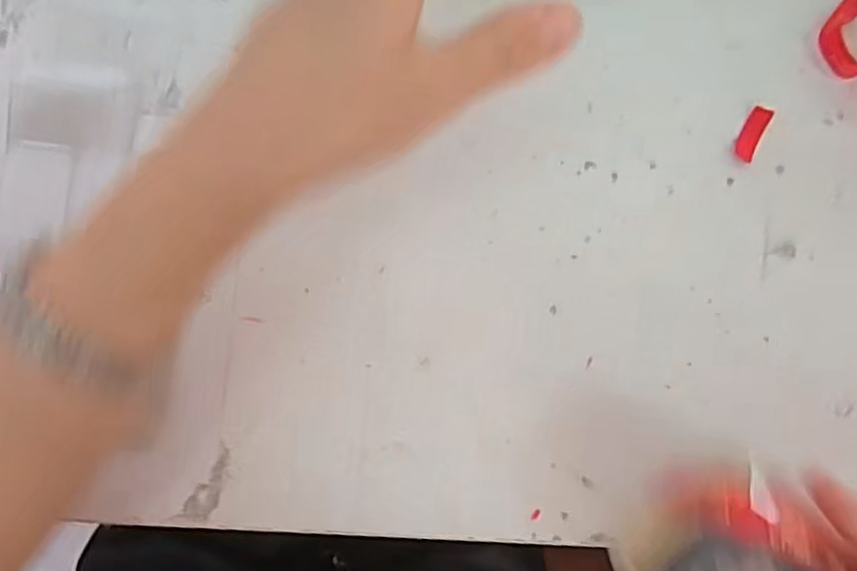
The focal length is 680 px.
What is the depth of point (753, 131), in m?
0.35
